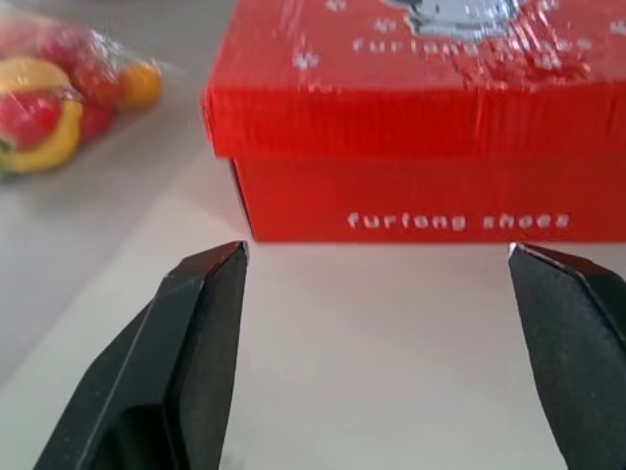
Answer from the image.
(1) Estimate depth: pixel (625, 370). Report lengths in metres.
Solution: 0.064 metres.
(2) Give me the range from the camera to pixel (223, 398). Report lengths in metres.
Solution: 0.081 metres.
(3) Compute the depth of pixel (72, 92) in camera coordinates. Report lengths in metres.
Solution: 0.303 metres.
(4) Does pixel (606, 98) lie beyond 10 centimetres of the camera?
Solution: Yes.
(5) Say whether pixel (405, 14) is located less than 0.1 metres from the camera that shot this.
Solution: No.
